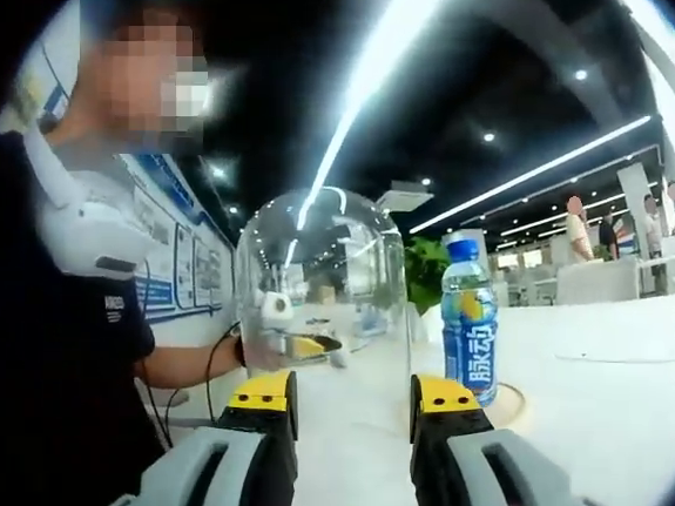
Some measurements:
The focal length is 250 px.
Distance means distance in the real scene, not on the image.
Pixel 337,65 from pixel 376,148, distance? 1.40 metres.
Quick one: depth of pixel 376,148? 3.05 metres.
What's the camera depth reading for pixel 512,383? 0.28 metres.
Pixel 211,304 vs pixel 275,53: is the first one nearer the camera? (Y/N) N.
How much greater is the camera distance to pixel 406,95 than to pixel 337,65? 0.35 metres.
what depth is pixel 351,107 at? 2.26 metres.
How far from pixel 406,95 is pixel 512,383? 2.68 metres.
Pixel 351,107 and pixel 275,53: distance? 0.99 metres.
